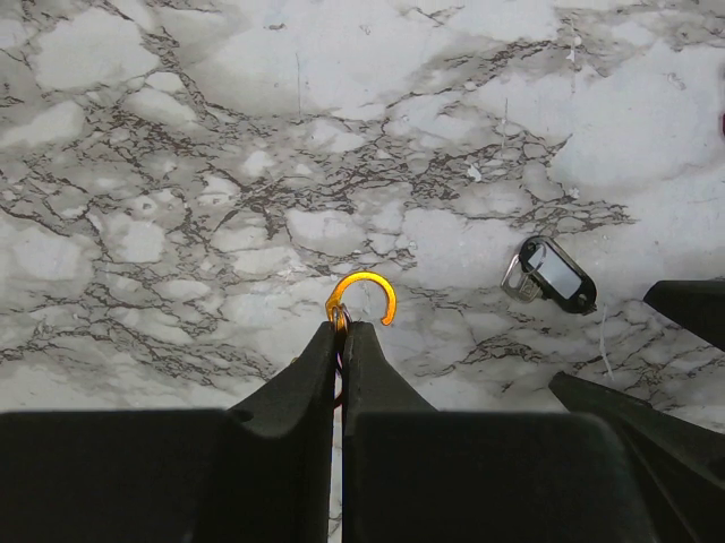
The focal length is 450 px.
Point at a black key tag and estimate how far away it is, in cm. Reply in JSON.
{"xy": [552, 276], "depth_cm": 23.2}
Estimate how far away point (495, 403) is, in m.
0.23
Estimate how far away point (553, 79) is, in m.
0.24
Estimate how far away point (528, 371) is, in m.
0.23
